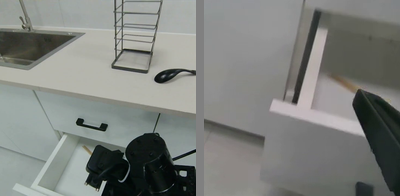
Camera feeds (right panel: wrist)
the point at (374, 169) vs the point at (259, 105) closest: The point at (374, 169).
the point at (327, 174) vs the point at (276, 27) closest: The point at (327, 174).
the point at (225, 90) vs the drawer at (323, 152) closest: The drawer at (323, 152).
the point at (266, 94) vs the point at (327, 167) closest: The point at (327, 167).
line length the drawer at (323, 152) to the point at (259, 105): 0.314 m.
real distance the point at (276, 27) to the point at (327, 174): 0.261 m.
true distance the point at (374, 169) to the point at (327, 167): 0.057 m.
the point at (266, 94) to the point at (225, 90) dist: 0.104 m.
